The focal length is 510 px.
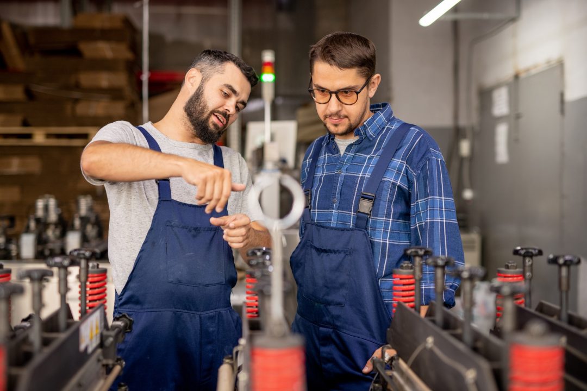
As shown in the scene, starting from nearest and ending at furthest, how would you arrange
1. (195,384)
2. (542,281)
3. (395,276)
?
1. (395,276)
2. (195,384)
3. (542,281)

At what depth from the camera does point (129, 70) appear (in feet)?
14.3

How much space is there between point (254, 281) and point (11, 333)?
1.67ft

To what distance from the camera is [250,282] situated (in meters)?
1.21

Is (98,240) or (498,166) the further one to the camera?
(498,166)

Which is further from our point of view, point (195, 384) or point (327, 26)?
point (327, 26)

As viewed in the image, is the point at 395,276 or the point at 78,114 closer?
the point at 395,276

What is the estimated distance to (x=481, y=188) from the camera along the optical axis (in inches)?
158

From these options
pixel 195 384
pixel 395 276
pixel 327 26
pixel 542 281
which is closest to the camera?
pixel 395 276

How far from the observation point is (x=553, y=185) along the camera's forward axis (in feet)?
9.91

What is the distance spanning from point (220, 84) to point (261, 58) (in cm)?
392

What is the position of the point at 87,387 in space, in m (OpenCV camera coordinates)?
(-0.39, 0.36, 0.96)

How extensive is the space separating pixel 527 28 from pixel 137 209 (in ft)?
9.70

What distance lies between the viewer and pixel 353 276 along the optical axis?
1387 millimetres

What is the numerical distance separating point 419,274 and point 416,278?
11 millimetres

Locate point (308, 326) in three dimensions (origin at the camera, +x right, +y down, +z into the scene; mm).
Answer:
(43, 381, 1472)

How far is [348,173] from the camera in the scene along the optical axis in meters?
1.50

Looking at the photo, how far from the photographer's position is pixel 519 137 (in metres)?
3.41

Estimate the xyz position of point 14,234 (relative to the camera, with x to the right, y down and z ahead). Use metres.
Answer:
(-2.23, 0.32, 4.07)

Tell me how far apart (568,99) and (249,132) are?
2158mm

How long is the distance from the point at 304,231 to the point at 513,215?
94.2 inches

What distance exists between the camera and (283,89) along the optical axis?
212 inches

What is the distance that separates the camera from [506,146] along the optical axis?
361 centimetres
